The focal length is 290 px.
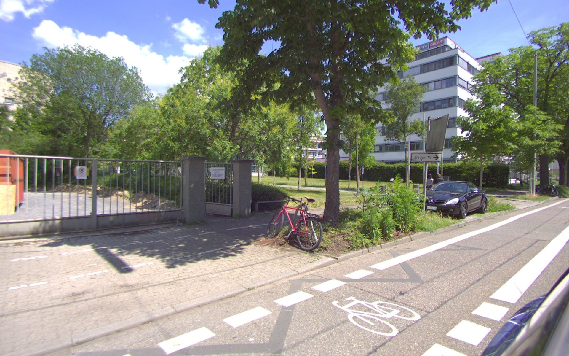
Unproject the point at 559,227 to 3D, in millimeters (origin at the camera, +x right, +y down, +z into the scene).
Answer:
(8337, 1517, 8783)

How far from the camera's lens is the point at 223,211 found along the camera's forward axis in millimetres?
10374

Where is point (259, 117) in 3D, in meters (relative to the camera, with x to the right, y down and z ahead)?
(-0.98, -2.58, 13.84)

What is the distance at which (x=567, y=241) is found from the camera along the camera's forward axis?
6854 millimetres

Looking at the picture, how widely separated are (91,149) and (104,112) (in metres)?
4.42

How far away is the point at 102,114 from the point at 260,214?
2592cm

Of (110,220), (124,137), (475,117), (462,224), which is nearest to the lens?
(110,220)

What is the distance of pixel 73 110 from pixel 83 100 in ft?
4.69

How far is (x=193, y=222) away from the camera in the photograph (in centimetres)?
868

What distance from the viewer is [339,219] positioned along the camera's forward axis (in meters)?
6.89

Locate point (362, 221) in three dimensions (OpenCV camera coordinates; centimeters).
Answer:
(201, 111, 726)

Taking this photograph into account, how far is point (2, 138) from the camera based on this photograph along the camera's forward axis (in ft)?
114

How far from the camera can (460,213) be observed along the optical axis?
10556mm

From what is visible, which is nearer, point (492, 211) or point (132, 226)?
point (132, 226)

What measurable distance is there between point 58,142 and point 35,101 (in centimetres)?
926

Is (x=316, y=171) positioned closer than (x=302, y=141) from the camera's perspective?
No

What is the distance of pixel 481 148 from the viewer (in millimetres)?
14333

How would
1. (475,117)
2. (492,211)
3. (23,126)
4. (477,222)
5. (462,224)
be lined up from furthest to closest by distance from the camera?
(23,126) → (475,117) → (492,211) → (477,222) → (462,224)

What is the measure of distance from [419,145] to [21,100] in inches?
2238

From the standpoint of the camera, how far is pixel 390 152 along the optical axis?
174 feet

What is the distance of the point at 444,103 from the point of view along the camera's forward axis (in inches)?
1818

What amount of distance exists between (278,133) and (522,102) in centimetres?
2489

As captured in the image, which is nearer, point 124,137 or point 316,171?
point 124,137
